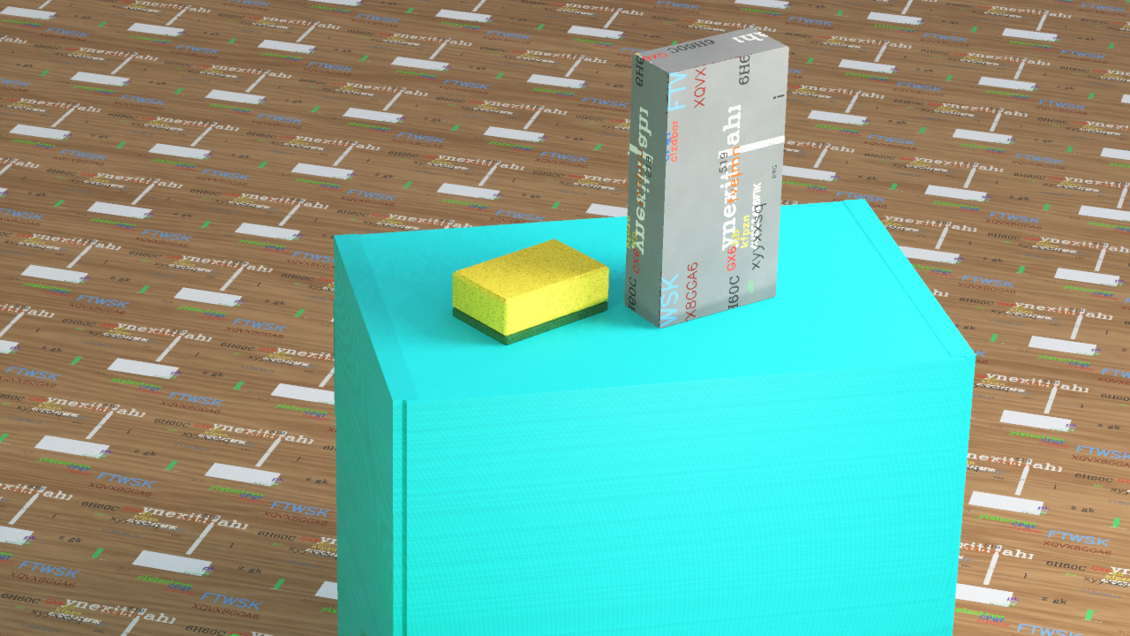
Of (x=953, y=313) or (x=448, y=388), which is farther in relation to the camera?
(x=953, y=313)

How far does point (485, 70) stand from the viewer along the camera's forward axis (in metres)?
3.79

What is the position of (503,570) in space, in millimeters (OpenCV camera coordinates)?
(-39, 159, 2100)

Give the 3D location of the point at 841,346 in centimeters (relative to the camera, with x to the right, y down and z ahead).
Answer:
(17.5, 1.8, 211.5)

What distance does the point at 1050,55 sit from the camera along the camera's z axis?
3871 mm

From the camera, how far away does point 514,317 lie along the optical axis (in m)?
2.10

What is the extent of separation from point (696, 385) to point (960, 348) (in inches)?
6.94

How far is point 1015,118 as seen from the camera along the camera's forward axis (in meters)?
3.70

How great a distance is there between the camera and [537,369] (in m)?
2.08

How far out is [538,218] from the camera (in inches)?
134.98

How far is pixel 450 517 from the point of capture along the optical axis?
81.70 inches

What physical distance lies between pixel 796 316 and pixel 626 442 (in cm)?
15.5

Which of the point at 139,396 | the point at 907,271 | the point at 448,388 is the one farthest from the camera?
the point at 139,396

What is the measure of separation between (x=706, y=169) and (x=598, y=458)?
0.20 m

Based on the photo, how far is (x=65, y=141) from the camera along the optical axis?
3582 mm

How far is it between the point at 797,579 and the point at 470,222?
4.326 feet

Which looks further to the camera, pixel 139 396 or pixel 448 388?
pixel 139 396

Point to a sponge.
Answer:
(530,291)
